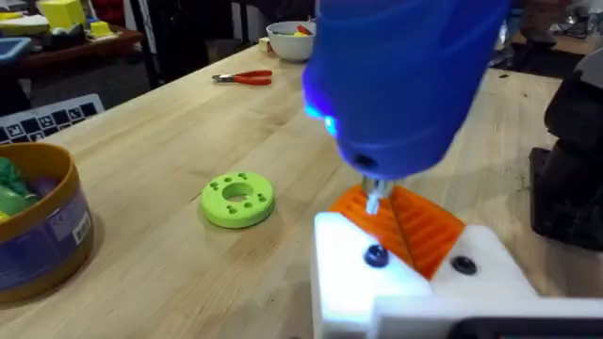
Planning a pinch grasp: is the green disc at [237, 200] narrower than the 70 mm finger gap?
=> No
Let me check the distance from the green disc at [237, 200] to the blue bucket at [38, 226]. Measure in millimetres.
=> 204 mm
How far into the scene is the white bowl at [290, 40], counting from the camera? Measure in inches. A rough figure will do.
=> 32 in
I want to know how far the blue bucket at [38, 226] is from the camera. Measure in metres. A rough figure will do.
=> 0.29 m
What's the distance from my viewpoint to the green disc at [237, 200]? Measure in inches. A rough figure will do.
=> 17 in
